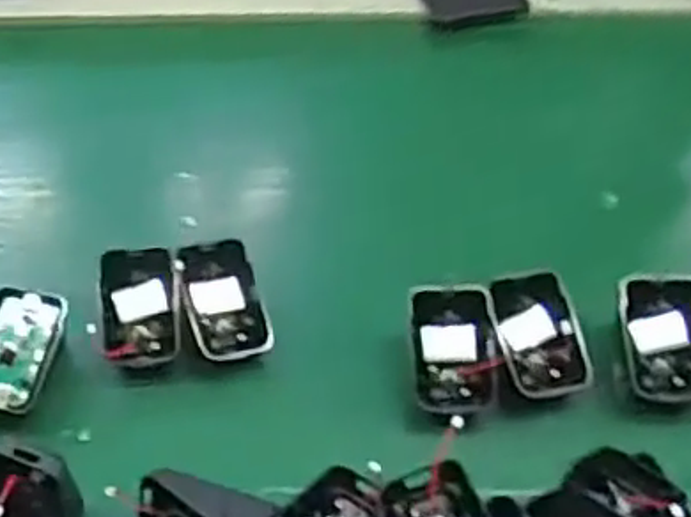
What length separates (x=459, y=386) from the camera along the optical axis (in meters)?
0.551

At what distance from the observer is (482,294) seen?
0.559 meters

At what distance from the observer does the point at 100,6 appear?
77.8cm

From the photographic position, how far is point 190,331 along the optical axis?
1.781ft

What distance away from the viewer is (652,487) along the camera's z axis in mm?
468

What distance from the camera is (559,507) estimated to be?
0.453m

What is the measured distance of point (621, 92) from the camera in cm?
72.2

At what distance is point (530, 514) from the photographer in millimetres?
461

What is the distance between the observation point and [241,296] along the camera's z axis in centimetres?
56.6

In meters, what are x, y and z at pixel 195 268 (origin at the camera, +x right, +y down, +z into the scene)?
(-0.087, 0.006, 0.567)
